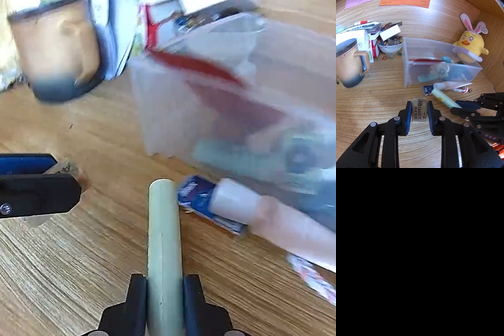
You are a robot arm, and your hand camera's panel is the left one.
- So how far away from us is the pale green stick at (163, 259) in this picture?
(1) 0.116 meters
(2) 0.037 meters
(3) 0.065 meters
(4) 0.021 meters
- 1
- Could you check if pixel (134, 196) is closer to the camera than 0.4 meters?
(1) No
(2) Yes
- 2
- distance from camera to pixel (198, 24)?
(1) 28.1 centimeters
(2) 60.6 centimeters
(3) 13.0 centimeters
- 1
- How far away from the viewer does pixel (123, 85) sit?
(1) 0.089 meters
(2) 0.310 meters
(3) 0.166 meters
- 2
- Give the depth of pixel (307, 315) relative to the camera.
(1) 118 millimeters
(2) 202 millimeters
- 1
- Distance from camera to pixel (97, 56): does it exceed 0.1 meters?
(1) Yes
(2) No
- 1
